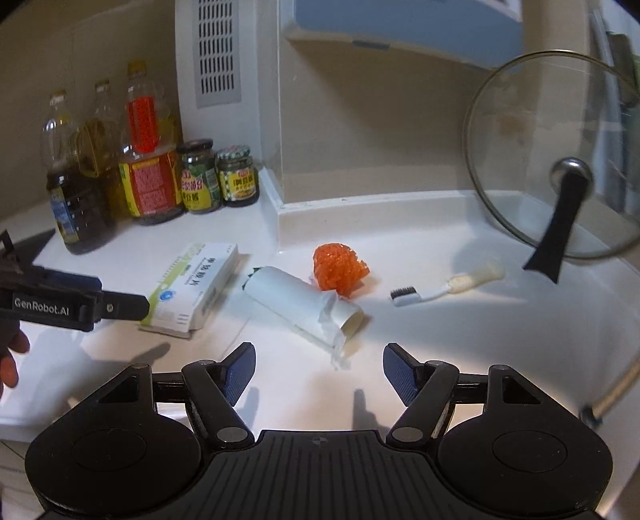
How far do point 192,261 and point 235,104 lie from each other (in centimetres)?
32.4

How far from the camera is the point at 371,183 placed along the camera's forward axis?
14.96 inches

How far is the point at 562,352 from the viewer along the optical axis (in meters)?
0.233

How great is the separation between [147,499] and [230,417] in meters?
0.032

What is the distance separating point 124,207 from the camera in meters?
0.478

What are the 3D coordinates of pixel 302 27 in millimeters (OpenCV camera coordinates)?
(-13, -214, 190)

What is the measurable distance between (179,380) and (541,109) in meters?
0.627

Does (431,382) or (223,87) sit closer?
(431,382)

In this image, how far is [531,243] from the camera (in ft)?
1.322

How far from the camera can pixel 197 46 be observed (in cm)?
37.2

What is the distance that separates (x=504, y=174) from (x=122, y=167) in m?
0.654

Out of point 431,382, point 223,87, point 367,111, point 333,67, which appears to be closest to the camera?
point 431,382

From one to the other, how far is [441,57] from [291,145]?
9.39 inches

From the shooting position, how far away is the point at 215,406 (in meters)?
0.068

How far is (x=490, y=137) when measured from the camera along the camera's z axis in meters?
0.383

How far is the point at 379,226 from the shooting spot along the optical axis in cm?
40.5

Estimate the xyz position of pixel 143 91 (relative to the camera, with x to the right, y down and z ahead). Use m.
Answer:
(-0.276, -0.294, 0.346)

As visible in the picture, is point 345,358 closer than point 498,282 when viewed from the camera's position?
Yes

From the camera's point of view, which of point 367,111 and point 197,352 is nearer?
point 197,352

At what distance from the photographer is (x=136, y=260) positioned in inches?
14.79

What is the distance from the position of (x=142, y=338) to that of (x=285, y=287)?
0.155 meters

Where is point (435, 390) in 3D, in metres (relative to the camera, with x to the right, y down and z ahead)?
(0.033, 0.032, 0.076)

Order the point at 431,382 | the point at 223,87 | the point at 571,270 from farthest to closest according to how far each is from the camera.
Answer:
the point at 223,87 → the point at 571,270 → the point at 431,382
